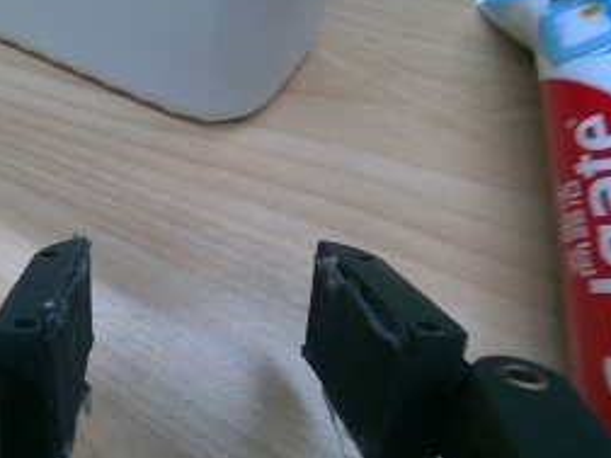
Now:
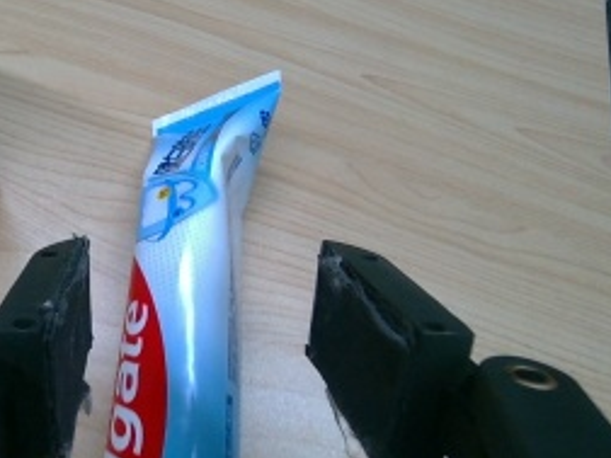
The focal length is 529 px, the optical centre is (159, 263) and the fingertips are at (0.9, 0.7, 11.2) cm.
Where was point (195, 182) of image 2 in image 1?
out of view
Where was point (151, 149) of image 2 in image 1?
[484, 10]
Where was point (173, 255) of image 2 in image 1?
out of view
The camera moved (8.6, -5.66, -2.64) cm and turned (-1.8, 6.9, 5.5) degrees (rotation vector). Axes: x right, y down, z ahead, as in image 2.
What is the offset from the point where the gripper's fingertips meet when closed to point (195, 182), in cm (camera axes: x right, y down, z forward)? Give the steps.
In image 1: out of view, so can't triangulate
Depth by eye ≈ 16.6 cm
Right of the camera = (x - centre x) × depth / focal length = (195 - 159) × 16.6 / 529 = 1.1 cm
Down from the camera = (y - centre y) × depth / focal length = (182 - 263) × 16.6 / 529 = -2.5 cm
Offset = (right, down, depth) - fingertips = (1.1, -2.5, 16.6) - (0.9, 0.7, 11.2) = (0.2, -3.2, 5.4) cm
Would closing now pinch that exact spot? no
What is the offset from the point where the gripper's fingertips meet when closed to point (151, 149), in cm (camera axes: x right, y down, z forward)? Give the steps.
In image 1: (484, 10)
Lens distortion: small
Without the rotation = (484, 10) rotated by (1.8, -6.9, -5.5) degrees = (382, -20)
Parallax in x = 382 - 151 = 231 px
Pixels from centre = 382 - 159 = 223 px
Depth = (focal length × move right - pixels from centre × move ahead) / parallax = (529 × 8.6 - 223 × (-2.64)) / 231 = (4549.4 - (-588.72)) / 231 = 5138.12 / 231 = 22.2 cm
Right of the camera = (x - centre x) × depth / focal length = (151 - 159) × 22.2 / 529 = -0.3 cm
Down from the camera = (y - centre y) × depth / focal length = (149 - 263) × 22.2 / 529 = -4.8 cm
Offset = (right, down, depth) - fingertips = (-0.3, -4.8, 22.2) - (0.9, 0.7, 11.2) = (-1.2, -5.5, 11.0) cm
Would closing now pinch that exact spot? no
